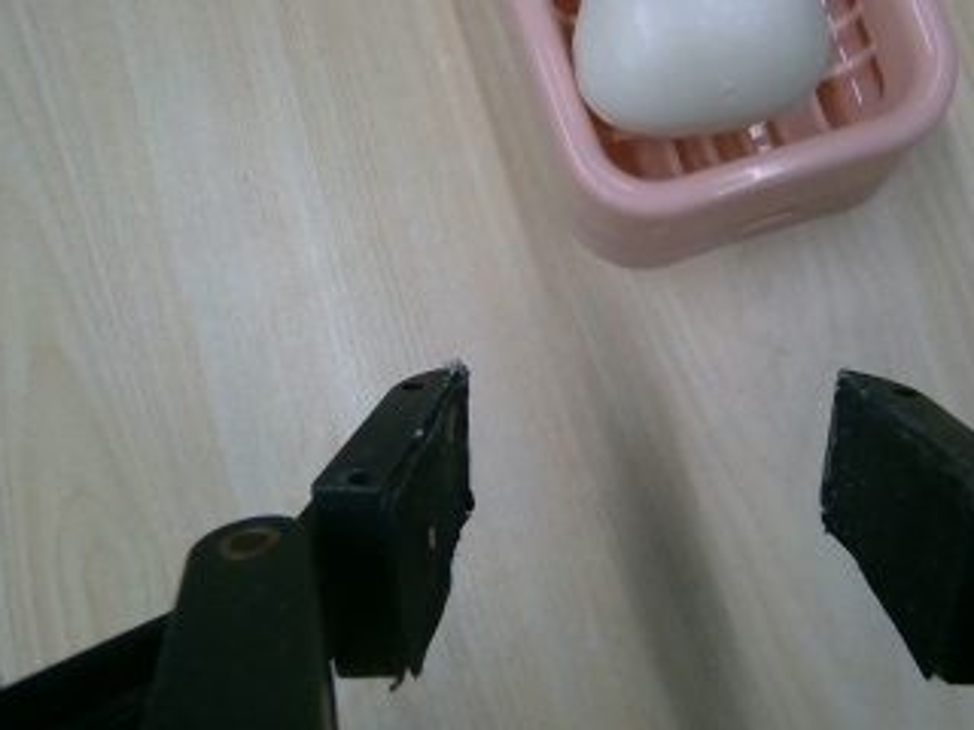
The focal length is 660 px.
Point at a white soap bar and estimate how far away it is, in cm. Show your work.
Location: (695, 68)
Edge pixels: (576, 68), (823, 68)
Span in the image = 823 - 576 = 247 px
Physical span ≈ 4.8 cm
Distance from the camera = focal length · physical span / span in the image = 660 · 4.8 / 247 = 12.8 cm
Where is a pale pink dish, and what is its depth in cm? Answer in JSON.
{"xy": [668, 199], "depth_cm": 13.2}
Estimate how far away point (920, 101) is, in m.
0.134
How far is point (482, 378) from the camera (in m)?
0.161
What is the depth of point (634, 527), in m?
0.156
